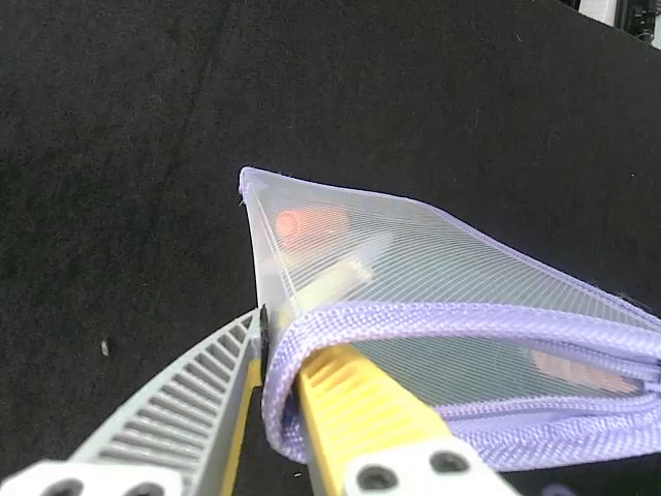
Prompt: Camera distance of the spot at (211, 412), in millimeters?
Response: It's roughly 94 mm from the lens.

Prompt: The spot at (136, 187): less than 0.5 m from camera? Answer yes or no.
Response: Yes

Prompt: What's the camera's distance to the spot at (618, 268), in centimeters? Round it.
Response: 31 cm from the camera.

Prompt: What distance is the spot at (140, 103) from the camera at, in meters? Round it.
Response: Roughly 0.27 m from the viewpoint.

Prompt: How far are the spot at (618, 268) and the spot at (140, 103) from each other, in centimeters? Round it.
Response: Just about 32 cm.

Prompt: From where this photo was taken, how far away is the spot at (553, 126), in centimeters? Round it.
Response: 32 cm, roughly.

